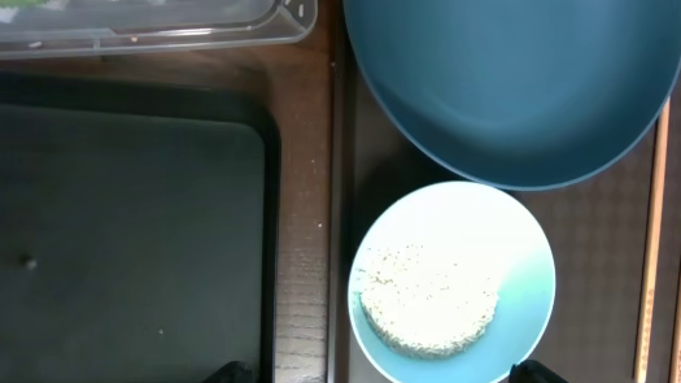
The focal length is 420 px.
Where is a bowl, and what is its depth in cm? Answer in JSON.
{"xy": [458, 218], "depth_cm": 25.4}
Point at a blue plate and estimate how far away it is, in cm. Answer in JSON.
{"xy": [522, 85], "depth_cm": 27.2}
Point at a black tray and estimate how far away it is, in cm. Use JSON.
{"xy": [121, 173], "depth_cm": 23.1}
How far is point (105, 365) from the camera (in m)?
0.240
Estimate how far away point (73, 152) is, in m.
0.225
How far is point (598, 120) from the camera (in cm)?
26.0
